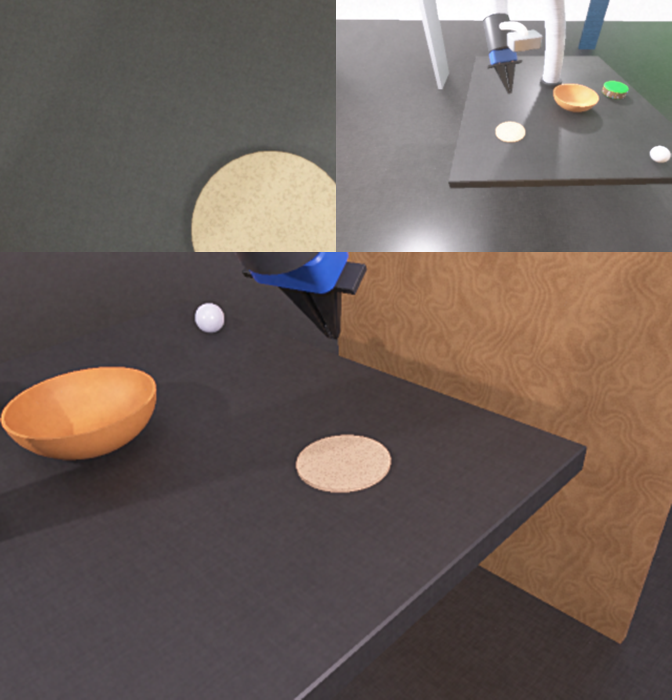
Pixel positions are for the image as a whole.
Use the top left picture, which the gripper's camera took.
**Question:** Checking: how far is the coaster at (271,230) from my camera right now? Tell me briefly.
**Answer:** Around 25.0 centimeters.

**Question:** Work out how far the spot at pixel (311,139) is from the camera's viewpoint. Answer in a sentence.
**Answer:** I'd say 25.1 centimeters.

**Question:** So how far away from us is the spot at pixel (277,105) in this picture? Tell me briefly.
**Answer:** Somewhere near 25.6 centimeters.

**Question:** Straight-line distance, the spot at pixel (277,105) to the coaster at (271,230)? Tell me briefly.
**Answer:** roughly 6.9 centimeters

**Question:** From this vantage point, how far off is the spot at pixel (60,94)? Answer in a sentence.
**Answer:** It's about 28.2 centimeters away.

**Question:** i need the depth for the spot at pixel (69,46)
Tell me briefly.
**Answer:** Roughly 28.2 centimeters.

